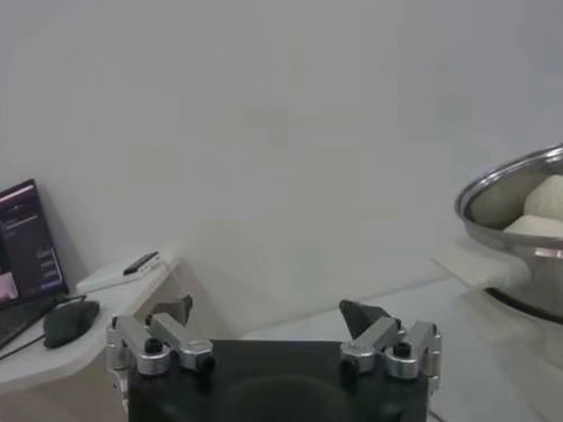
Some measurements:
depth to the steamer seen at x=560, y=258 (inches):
11
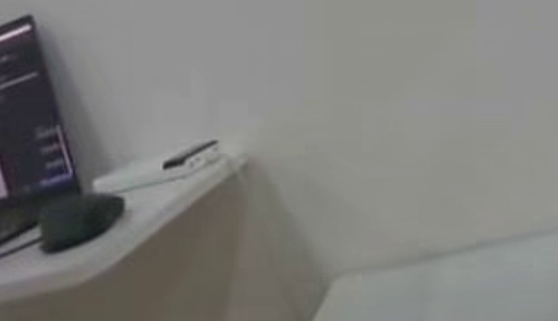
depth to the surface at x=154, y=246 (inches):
35
